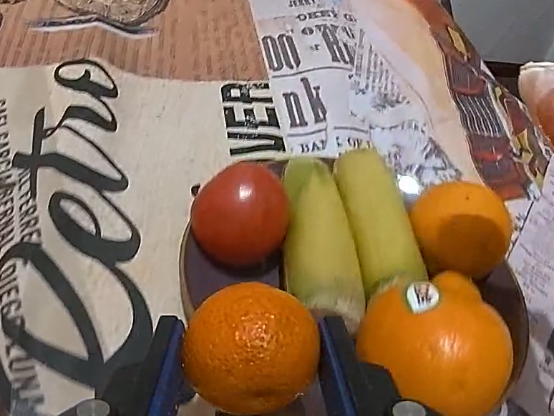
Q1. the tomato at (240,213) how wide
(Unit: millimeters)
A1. around 49mm

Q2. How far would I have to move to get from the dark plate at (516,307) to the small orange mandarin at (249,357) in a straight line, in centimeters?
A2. around 19.0cm

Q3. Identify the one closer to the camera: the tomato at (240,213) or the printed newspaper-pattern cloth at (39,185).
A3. the tomato

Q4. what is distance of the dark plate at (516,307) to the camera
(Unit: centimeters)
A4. around 21.4cm

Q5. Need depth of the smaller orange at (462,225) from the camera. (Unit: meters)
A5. around 0.216m

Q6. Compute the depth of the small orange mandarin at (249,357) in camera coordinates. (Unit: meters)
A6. around 0.099m

